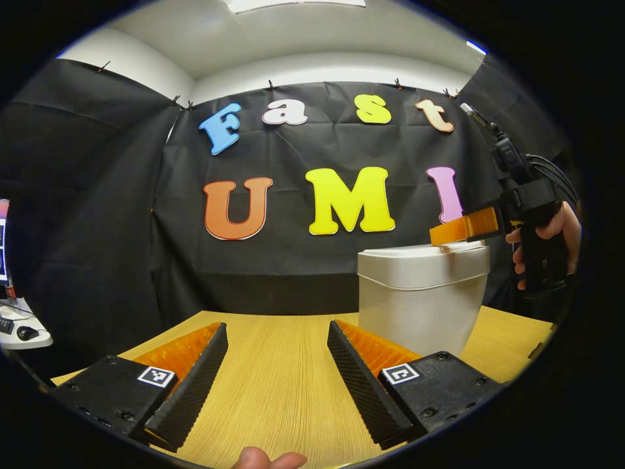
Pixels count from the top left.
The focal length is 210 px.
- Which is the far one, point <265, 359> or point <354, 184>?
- point <354, 184>
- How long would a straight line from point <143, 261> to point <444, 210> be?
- 128.6 cm
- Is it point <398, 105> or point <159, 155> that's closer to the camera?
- point <159, 155>
